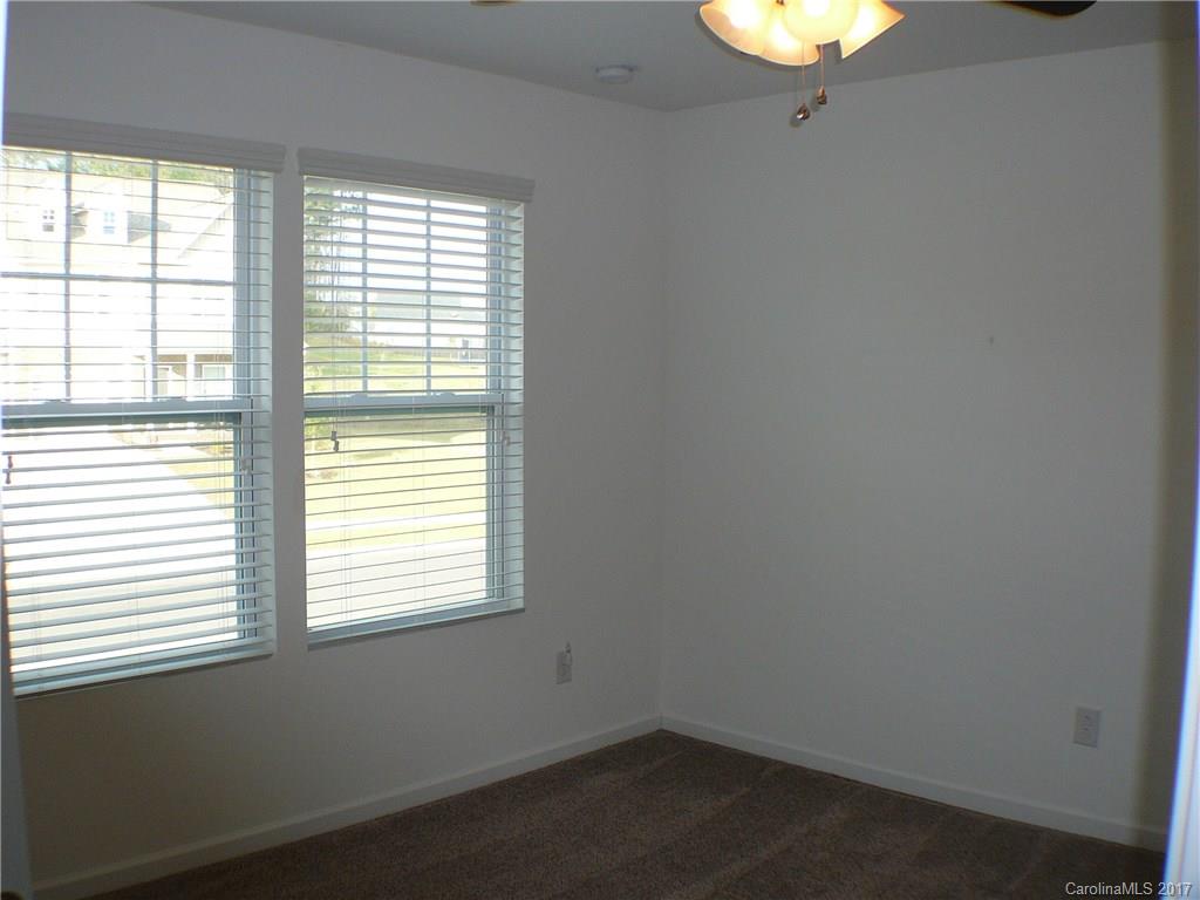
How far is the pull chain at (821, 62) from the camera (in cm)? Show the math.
Endpoints: (819, 47), (822, 107)
True size ≈ 11.5 cm
Size in pixels = √((822 − 819)² + (107 − 47)²) = 60 px
Focal length ≈ 1630 px
Depth = focal length × true size ÷ size in pixels = 1630 × 11.5 ÷ 60 = 312.4 cm
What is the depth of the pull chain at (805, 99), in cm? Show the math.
Endpoints: (810, 50), (800, 125)
True size ≈ 14.2 cm
Size in pixels = √((810 − 800)² + (125 − 50)²) = 76 px
Depth = focal length × true size ÷ size in pixels = 1630 × 14.2 ÷ 76 = 304.6 cm
